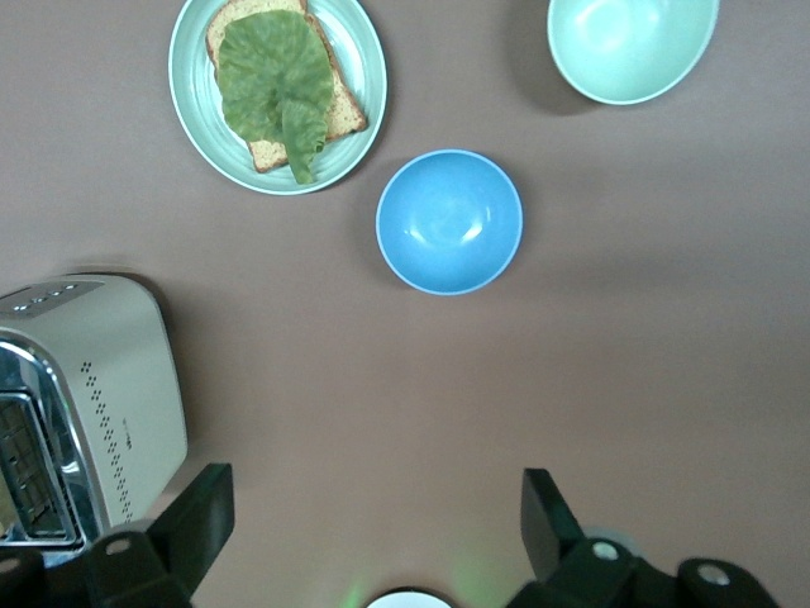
Prompt: If someone slid the toaster farther out on the gripper's same side, would it move left or right as seen by the camera?
Response: Left

Prompt: Left or right: which direction should I push the toaster to close its gap with the photo's centre line?
Response: Right

